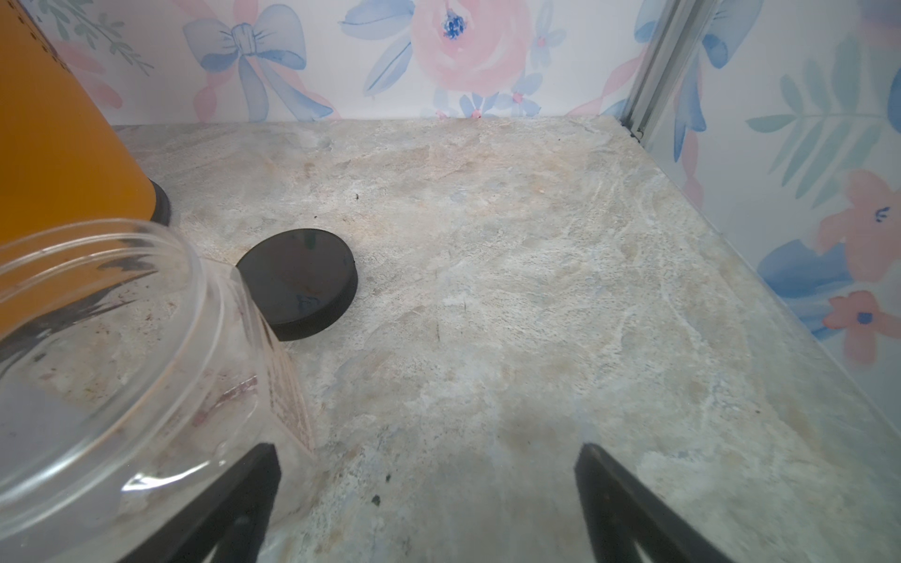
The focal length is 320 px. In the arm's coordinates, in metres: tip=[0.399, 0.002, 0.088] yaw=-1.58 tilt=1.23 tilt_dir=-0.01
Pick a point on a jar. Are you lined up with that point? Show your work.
Jar: pixel (123, 337)
Where the gripper would land, going straight down: (434, 515)
Offset right in the picture ≈ -0.211 m
Offset up in the picture ≈ 0.092 m
Picture right, in the arm's axes = (cos(yaw), sin(yaw)) = (cos(-1.58), sin(-1.58)) = (-0.009, -1.000)
Picture up, in the arm's axes = (-sin(yaw), cos(yaw)) = (1.000, -0.009)
Move = offset right × picture right + offset up × picture up = -0.211 × (-0.009, -1.000) + 0.092 × (1.000, -0.009) = (0.094, 0.210) m
Goal = tip + move = (0.399, 0.002) + (0.094, 0.210) = (0.493, 0.212) m
Length of the move = √(0.094² + 0.210²) = 0.230 m
Lined up (within 0.02 m)? 0.230 ≥ 0.02, so no
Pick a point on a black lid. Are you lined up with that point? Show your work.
Black lid: pixel (298, 270)
Where the gripper would land, going straight down: (434, 515)
Offset right in the picture ≈ -0.099 m
Offset up in the picture ≈ 0.135 m
Picture right, in the arm's axes = (cos(yaw), sin(yaw)) = (cos(-1.58), sin(-1.58)) = (-0.009, -1.000)
Picture up, in the arm's axes = (-sin(yaw), cos(yaw)) = (1.000, -0.009)
Move = offset right × picture right + offset up × picture up = -0.099 × (-0.009, -1.000) + 0.135 × (1.000, -0.009) = (0.136, 0.098) m
Goal = tip + move = (0.399, 0.002) + (0.136, 0.098) = (0.535, 0.100) m
Length of the move = √(0.136² + 0.098²) = 0.168 m
Lined up (within 0.02 m)? 0.168 ≥ 0.02, so no
